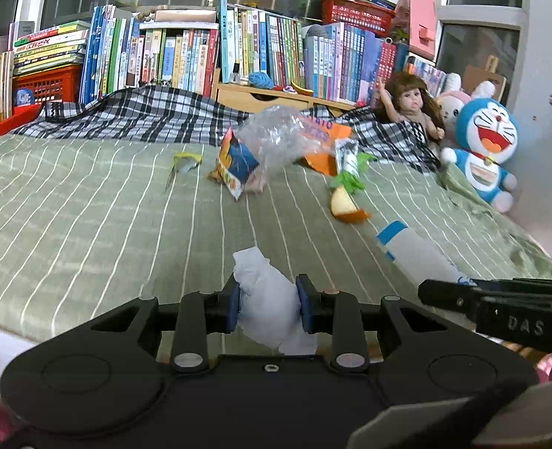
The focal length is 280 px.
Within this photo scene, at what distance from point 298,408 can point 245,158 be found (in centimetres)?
27.4

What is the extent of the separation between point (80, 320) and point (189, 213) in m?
0.16

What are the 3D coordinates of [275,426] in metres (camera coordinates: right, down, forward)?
(0.000, 0.038, 0.041)

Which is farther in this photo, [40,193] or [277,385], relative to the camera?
[40,193]

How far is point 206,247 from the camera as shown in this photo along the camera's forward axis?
23.7 cm

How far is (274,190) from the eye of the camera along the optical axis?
1.159ft

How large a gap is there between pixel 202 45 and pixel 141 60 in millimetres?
164

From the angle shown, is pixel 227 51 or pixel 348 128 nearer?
pixel 348 128

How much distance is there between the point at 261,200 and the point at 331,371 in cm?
27.5

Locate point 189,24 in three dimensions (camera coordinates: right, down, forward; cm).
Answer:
(-21.3, -49.2, 53.1)

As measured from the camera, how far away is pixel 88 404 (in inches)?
1.49

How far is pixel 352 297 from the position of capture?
0.322ft

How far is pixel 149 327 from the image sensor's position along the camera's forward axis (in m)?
0.08

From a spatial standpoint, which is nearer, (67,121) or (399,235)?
(399,235)

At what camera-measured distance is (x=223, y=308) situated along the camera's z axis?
97mm

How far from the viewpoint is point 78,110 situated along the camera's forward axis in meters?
0.51

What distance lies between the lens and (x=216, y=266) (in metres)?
0.22

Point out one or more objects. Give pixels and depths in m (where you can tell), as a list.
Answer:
- crumpled white tissue wad (267,298)
- blue-and-orange snack packet (235,165): 0.304 m
- crinkled clear plastic bag (276,136)
- small yellow-grey scrap (184,163): 0.348 m
